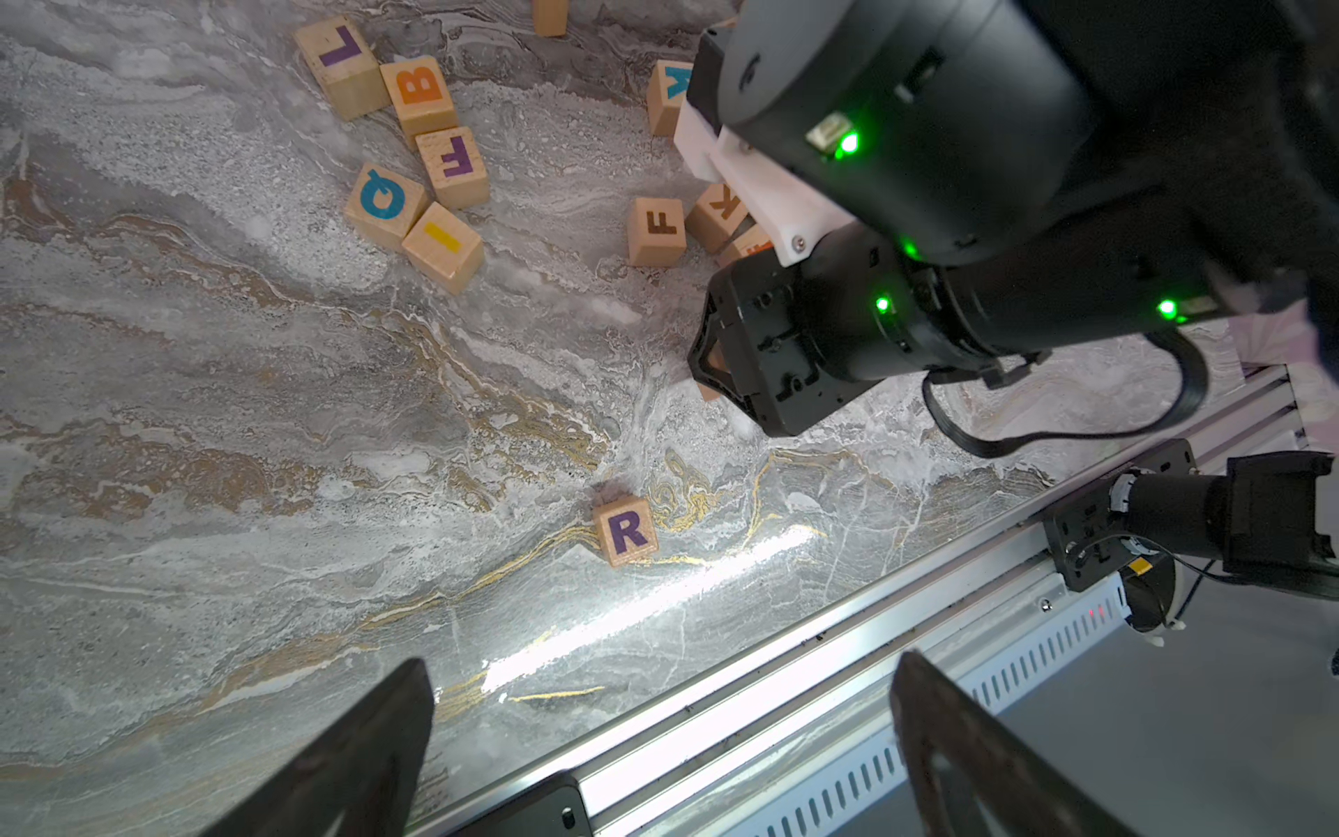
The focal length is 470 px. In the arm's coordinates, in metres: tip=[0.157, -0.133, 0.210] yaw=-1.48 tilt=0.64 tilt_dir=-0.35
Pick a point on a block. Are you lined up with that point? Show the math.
Block: pixel (332, 44)
Spot straight below the gripper: (564, 534)
Gap right in the image ~ -0.125 m
Gap up in the image ~ 0.243 m
Image right, in the arm's axes = (cos(yaw), sin(yaw)) = (cos(-1.48), sin(-1.48)) = (0.091, -0.996)
Image up, in the arm's axes = (-sin(yaw), cos(yaw)) = (0.996, 0.091)
Move = gap right * image right + gap up * image up = -0.125 * (0.091, -0.996) + 0.243 * (0.996, 0.091) = (0.231, 0.147) m
Target = tip + move = (0.157, -0.133) + (0.231, 0.147) = (0.388, 0.014) m
Length of the move = sqrt(0.231**2 + 0.147**2) = 0.274 m
Lined up (within 0.02 m)? 0.274 >= 0.02, so no
